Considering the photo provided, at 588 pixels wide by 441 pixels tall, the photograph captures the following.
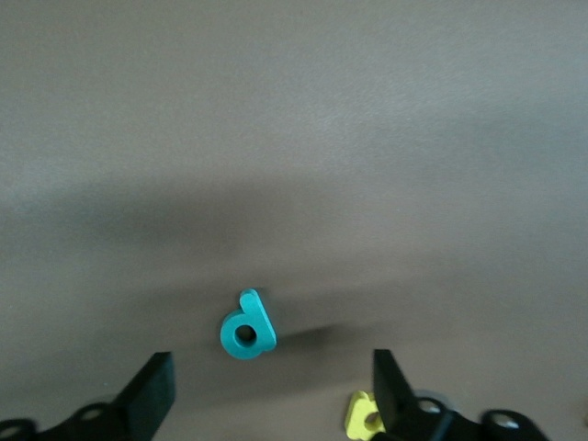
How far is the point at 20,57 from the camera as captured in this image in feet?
0.488

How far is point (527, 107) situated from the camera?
17.2 cm

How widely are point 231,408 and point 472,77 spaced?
8.04 inches

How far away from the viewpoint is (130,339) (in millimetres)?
174

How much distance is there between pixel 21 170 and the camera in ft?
0.513

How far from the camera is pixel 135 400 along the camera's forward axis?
0.116 meters

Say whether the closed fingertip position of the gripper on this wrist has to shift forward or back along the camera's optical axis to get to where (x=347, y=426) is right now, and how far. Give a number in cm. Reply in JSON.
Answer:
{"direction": "forward", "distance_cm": 2.5}

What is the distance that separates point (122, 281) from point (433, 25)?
0.616 feet

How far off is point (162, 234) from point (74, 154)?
5.1 cm

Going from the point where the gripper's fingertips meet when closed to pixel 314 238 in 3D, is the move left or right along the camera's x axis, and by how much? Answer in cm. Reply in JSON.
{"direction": "right", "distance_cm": 1.9}

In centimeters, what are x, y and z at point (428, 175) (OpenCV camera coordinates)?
(6.4, -2.4, 17.3)

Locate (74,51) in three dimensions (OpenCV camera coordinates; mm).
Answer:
(-94, -73, 150)

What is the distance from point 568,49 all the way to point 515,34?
2.8 cm

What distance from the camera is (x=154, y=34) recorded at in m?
0.152

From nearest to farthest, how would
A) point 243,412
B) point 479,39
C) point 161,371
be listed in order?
point 161,371 < point 479,39 < point 243,412

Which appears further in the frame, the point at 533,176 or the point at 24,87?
the point at 533,176

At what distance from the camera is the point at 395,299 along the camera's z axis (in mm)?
183

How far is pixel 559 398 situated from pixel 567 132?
0.148m

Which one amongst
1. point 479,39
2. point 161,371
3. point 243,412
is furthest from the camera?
point 243,412

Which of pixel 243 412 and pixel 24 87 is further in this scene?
pixel 243 412

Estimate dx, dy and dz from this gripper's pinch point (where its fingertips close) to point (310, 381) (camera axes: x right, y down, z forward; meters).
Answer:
(0.017, 0.021, 0.023)

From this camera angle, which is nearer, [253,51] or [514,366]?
[253,51]

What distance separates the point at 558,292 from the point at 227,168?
0.611 ft

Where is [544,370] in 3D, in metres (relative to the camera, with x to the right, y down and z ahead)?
(0.139, 0.082, 0.198)

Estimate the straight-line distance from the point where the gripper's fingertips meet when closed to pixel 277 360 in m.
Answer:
0.021

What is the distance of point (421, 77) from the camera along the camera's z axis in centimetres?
16.5

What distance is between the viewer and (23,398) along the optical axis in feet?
0.572
